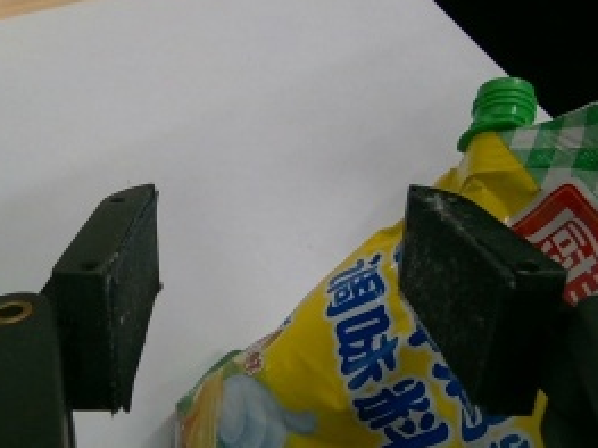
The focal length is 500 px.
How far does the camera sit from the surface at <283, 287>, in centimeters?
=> 29.0 centimetres.
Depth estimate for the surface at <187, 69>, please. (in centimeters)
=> 33.5 centimetres.
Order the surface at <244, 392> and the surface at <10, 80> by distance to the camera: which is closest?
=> The surface at <244, 392>.
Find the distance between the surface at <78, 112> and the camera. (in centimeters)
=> 27.5 centimetres.
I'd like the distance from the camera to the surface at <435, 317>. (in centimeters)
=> 9.3 centimetres.
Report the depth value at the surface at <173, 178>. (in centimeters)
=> 28.7 centimetres.
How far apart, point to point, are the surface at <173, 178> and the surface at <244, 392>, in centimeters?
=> 15.9 centimetres.
